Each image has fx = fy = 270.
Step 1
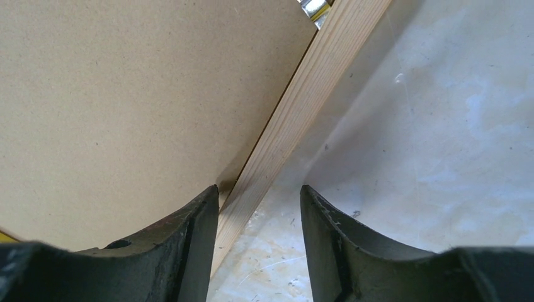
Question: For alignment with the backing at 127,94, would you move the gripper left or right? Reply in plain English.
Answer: Easy: left.

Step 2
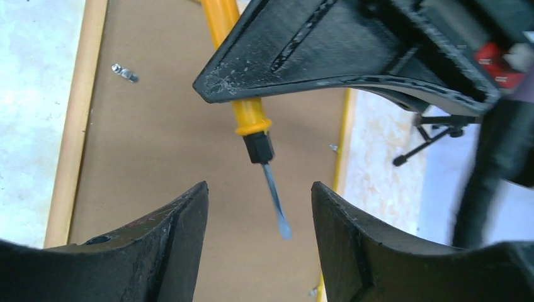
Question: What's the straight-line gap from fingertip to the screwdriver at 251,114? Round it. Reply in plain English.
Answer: I estimate 4 cm.

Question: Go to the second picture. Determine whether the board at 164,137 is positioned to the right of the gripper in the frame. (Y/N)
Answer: N

